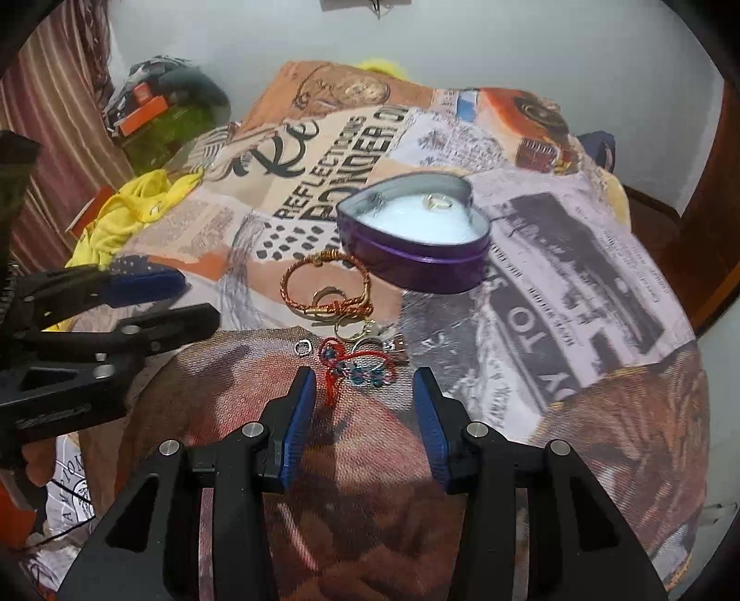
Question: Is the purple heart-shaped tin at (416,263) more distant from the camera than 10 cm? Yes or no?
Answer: yes

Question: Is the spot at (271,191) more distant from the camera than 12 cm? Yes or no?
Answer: yes

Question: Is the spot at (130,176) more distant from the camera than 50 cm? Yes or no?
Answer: yes

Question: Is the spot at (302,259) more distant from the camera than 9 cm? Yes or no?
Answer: yes

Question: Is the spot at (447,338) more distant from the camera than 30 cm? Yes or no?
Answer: no

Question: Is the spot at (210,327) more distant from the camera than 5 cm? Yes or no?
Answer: yes

